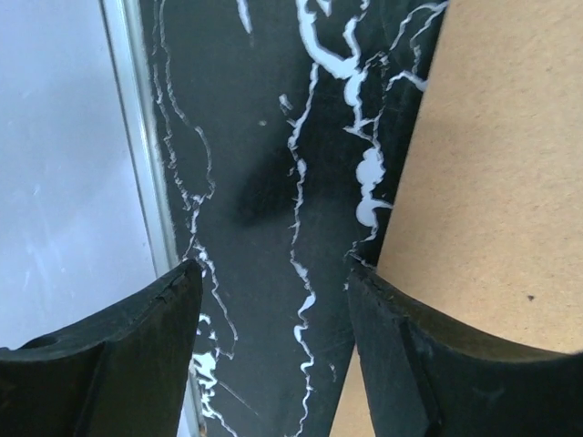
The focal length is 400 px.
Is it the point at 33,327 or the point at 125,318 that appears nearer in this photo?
the point at 125,318

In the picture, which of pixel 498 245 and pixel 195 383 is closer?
pixel 498 245

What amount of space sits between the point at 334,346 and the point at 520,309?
76mm

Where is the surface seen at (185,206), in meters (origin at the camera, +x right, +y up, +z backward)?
(-0.043, 0.005, -0.159)

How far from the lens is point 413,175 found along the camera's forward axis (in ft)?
0.409

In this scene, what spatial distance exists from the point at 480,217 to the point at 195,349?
15.5cm

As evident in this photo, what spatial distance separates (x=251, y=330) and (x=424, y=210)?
102 mm

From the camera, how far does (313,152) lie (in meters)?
0.131

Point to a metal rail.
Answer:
(142, 164)

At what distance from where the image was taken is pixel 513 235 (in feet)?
0.409

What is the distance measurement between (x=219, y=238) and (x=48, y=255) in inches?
3.07

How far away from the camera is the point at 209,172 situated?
0.483ft

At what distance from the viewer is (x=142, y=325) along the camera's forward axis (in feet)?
0.283

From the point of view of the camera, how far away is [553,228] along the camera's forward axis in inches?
4.73

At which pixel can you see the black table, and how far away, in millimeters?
(270, 273), 164 millimeters

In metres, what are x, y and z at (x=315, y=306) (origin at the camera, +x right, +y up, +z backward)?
(0.010, -0.037, -0.167)

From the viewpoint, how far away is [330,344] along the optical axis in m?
0.176

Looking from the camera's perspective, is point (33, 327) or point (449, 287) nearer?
point (449, 287)

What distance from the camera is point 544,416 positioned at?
0.046m
